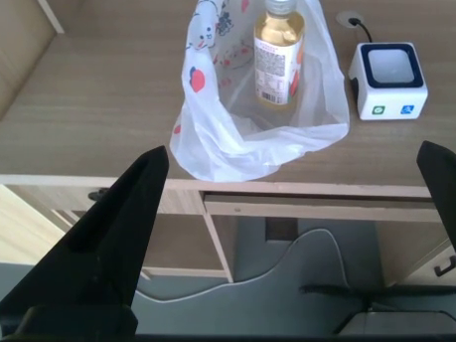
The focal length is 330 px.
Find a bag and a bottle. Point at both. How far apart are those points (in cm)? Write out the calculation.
Bag: pixel (235, 139), depth ~ 36.9 cm
Bottle: pixel (279, 25), depth ~ 42.2 cm
Offset in the image plane ~ 16.1 cm
Depth offset = 42.2 - 36.9 = 5.3 cm
Total distance = sqrt(offset in the image plane**2 + depth offset**2) = sqrt(16.1**2 + 5.3**2) = 16.9 cm
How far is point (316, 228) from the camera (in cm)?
118.0
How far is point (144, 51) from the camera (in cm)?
62.1
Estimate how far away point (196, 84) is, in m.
0.386
